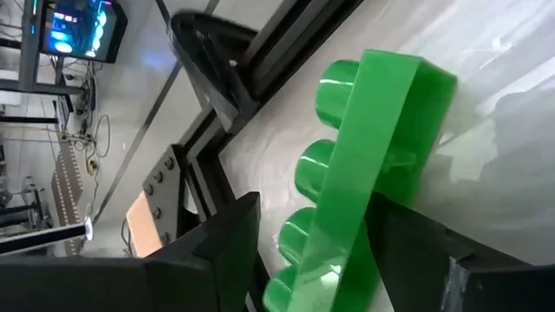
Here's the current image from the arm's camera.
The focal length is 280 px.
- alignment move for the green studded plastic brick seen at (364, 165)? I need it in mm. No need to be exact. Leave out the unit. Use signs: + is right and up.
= [15, 25]
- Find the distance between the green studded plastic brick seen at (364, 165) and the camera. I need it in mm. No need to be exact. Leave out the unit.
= 84
